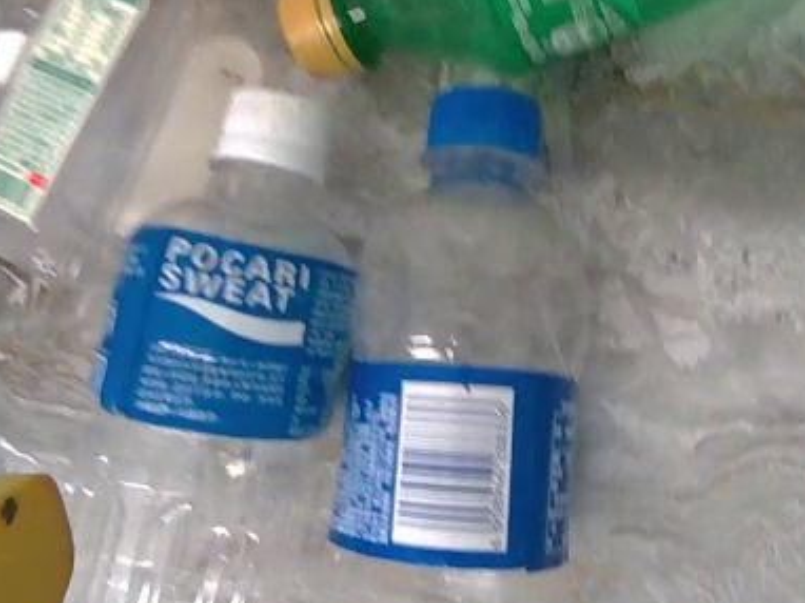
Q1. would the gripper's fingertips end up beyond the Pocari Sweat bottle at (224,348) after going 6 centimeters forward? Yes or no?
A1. No.

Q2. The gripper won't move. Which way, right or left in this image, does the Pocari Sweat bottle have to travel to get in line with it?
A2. right

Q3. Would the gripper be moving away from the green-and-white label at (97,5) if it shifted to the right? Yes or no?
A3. Yes.

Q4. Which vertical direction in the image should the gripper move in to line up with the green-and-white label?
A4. up

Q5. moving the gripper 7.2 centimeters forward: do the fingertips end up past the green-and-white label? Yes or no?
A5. No.

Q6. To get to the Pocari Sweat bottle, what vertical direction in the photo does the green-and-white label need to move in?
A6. down

